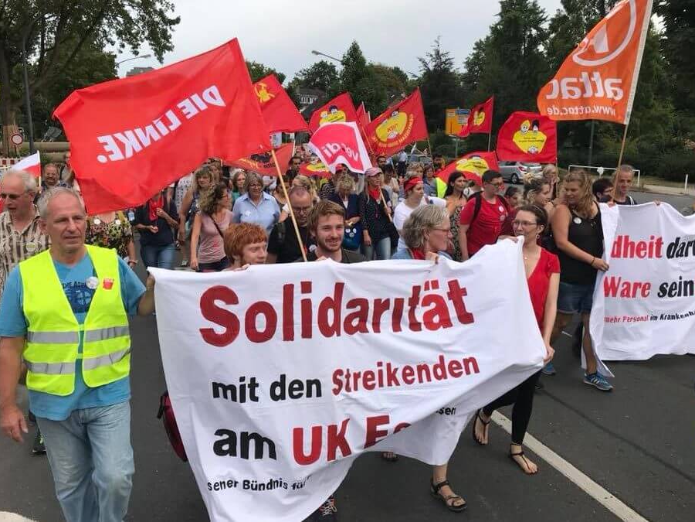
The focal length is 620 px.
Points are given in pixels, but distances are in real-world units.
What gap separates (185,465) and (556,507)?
87.4 inches

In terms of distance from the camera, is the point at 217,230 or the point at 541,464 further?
the point at 217,230

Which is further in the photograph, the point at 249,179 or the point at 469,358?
the point at 249,179

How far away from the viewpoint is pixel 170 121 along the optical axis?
375 centimetres

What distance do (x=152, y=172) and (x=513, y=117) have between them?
7.36 m

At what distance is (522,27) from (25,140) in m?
44.8

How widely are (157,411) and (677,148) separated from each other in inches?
1647

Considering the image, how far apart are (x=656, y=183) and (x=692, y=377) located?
31.9 meters

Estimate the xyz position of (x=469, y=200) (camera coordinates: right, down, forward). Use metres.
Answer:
(1.23, -0.61, 6.21)

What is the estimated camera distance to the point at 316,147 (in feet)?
24.8

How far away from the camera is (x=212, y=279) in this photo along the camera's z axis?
2958 mm

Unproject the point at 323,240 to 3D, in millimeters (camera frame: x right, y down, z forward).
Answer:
(-140, -120, 3680)

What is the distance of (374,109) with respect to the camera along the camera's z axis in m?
53.7

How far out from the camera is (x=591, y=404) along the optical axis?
4.81 metres

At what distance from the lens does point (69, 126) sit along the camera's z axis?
3.52 m

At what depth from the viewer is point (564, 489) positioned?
3.57 meters

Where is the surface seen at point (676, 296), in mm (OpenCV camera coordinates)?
(3142, 339, 5856)

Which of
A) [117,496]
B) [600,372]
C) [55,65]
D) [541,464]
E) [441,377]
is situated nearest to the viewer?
[117,496]

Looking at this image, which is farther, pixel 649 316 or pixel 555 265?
pixel 649 316

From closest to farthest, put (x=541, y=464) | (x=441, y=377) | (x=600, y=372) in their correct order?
(x=441, y=377), (x=541, y=464), (x=600, y=372)

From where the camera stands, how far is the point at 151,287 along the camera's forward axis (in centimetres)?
293

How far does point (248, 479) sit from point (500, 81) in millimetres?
54146

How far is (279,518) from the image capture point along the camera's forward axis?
3.02 meters
